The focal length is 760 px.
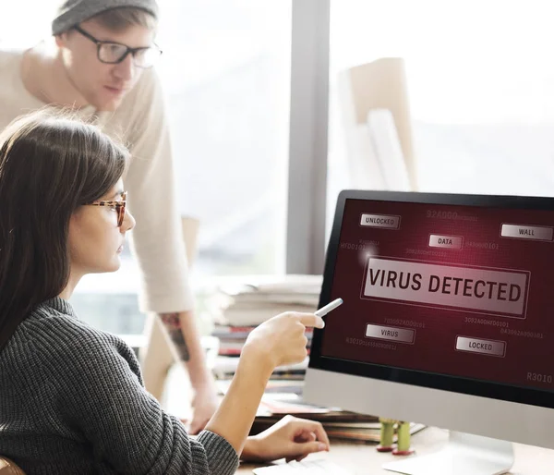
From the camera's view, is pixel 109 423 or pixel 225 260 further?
pixel 225 260

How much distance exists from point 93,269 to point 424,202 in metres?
0.61

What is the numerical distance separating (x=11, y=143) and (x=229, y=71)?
48.7 inches

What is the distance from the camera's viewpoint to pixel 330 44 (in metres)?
2.17

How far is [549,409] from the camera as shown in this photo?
1200 mm

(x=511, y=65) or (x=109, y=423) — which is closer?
(x=109, y=423)

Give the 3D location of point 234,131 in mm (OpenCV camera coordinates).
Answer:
(-131, -322, 2320)

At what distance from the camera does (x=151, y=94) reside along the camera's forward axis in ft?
6.09

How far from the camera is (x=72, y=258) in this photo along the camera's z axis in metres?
1.19

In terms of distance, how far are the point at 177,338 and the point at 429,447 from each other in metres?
0.68

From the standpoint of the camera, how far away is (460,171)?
2.02 meters

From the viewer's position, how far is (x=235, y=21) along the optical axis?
229 cm

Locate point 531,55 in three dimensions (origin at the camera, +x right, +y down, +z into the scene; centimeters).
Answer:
(63, -45, 188)

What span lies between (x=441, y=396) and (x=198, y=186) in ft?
4.16

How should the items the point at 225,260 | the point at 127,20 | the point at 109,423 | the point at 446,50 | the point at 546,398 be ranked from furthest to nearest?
the point at 225,260
the point at 446,50
the point at 127,20
the point at 546,398
the point at 109,423

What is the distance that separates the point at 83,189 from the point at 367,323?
1.87ft

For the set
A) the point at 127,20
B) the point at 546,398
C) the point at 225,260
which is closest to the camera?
the point at 546,398

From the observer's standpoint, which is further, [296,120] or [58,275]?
[296,120]

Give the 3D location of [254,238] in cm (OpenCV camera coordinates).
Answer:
(-7, 0, 236)

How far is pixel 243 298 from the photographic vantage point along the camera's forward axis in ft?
6.22

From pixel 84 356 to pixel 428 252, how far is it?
65 cm

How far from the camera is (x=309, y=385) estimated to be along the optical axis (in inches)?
56.3

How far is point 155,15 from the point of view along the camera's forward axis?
1.73m
